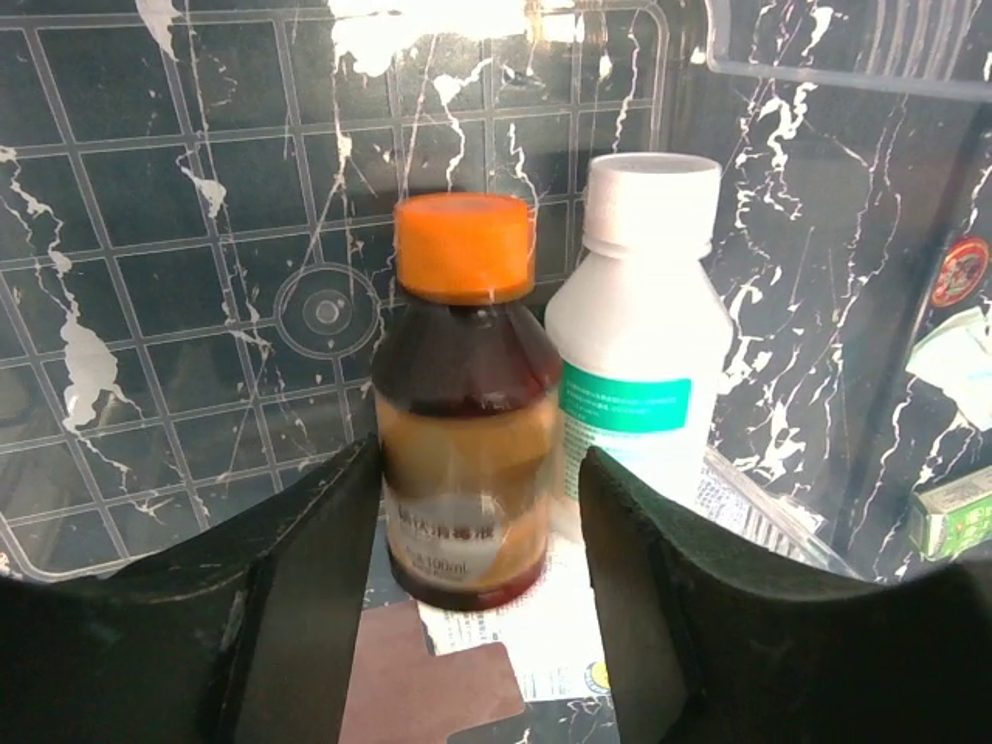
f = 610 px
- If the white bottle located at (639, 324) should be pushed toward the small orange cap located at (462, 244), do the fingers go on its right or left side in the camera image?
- right
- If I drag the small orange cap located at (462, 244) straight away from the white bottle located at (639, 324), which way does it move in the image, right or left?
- left
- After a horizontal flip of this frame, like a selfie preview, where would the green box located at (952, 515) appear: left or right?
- left
